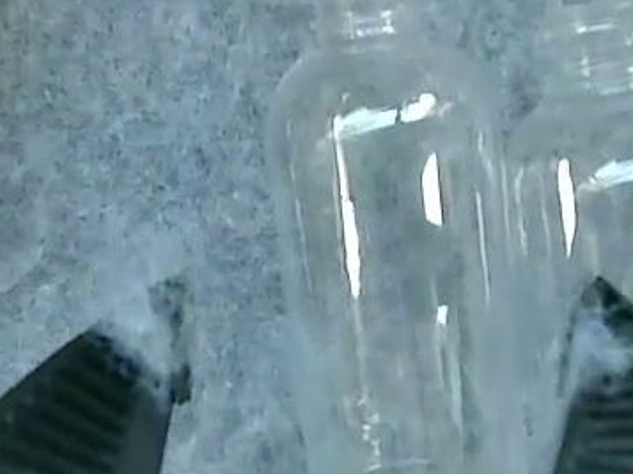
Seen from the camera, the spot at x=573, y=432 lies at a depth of 0.096 meters.
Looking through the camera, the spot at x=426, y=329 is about 0.173 meters away.
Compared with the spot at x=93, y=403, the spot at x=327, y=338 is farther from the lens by 0.070 meters.
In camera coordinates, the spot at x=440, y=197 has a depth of 0.165 meters.
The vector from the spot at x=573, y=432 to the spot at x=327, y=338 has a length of 0.081 meters.
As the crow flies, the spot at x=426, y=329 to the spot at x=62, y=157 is 0.084 meters.
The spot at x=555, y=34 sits 0.157 meters from the camera.
